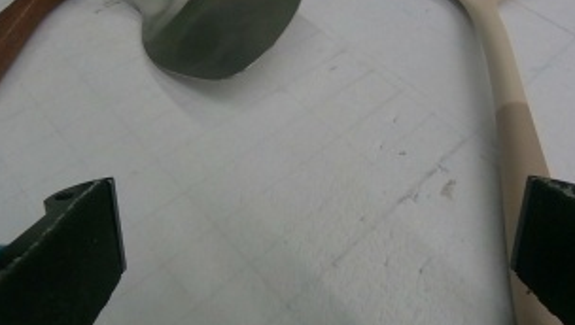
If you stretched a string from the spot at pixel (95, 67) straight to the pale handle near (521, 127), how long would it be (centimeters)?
I'd say 19.8 centimeters.
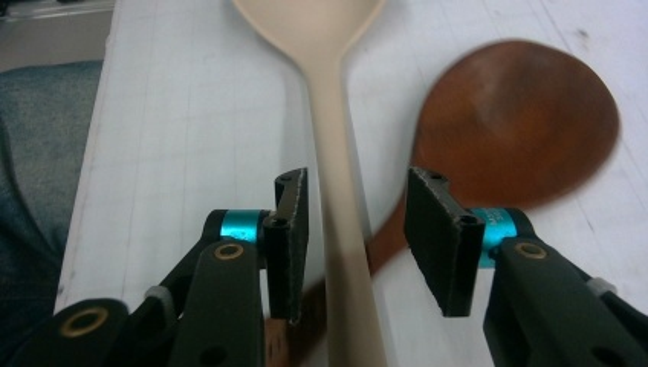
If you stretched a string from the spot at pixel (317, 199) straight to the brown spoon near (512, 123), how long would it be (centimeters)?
I'd say 9.3 centimeters.
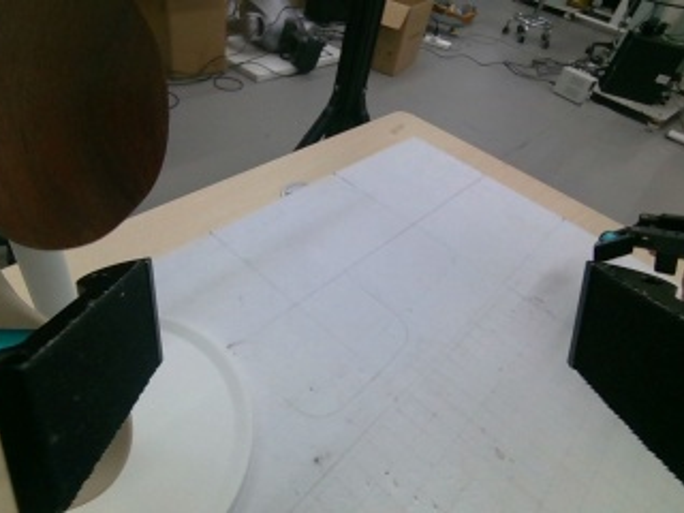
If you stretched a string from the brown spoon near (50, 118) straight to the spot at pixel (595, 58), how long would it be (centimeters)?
I'd say 393.4 centimeters.
